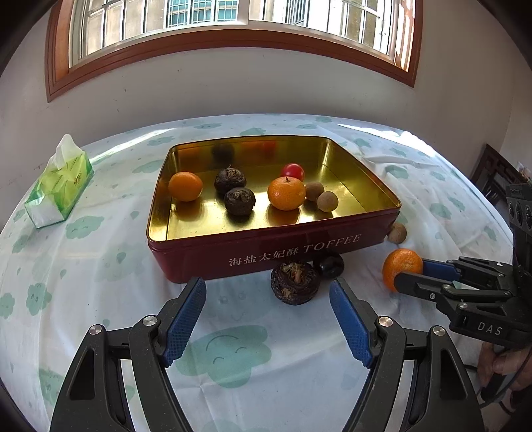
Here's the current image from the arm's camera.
Q1. After rotating the image 360 degrees, does the dark wrinkled fruit at (294, 282) appear to the left of the mandarin at (401, 260)?
a: no
b: yes
A1. b: yes

Q2. In a horizontally mirrored copy of this shot, the dark wrinkled fruit at (294, 282) sits on which side of the mandarin at (401, 260), left or right?
a: right
b: left
A2. a: right

